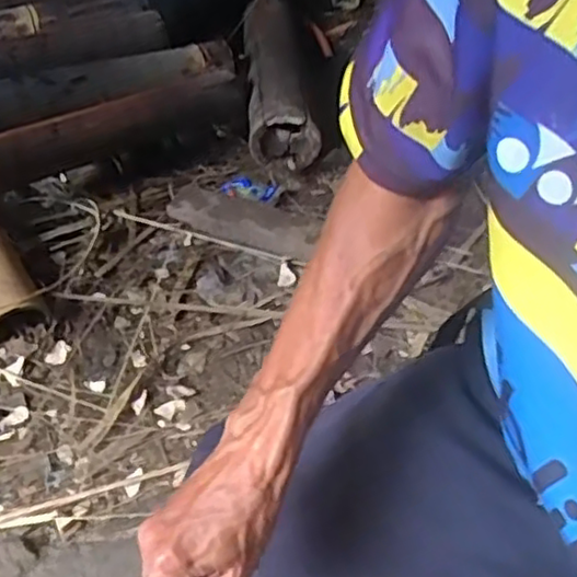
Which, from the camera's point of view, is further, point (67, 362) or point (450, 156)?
point (67, 362)

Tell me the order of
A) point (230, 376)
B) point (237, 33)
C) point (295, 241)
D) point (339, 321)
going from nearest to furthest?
point (339, 321)
point (230, 376)
point (295, 241)
point (237, 33)

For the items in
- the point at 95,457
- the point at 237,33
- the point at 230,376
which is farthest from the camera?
the point at 237,33

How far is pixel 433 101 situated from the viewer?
1.124ft

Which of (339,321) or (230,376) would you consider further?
(230,376)

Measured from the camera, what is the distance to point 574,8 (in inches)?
9.95

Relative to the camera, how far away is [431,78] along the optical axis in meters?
0.337

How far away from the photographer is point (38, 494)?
2.279 feet

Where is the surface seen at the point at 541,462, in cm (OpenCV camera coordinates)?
(11.6, 8.0, 34.4)

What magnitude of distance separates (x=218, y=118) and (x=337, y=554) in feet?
2.401

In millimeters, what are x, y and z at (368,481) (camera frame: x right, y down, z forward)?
(53, 128, 488)

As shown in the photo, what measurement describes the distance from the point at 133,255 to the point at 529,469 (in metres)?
0.662

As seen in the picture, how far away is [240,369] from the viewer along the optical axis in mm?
805

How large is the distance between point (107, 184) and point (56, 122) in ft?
0.397

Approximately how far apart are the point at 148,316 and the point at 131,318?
0.063ft

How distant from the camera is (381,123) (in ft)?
1.231

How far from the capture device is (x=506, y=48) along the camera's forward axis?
0.895ft

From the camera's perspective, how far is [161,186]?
1021 millimetres

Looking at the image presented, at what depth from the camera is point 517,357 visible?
354 millimetres

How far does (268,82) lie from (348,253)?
0.649m

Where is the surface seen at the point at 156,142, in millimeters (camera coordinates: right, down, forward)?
(-184, -202, 996)

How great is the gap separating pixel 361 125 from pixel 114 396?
0.492 m

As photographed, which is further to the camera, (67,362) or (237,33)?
(237,33)
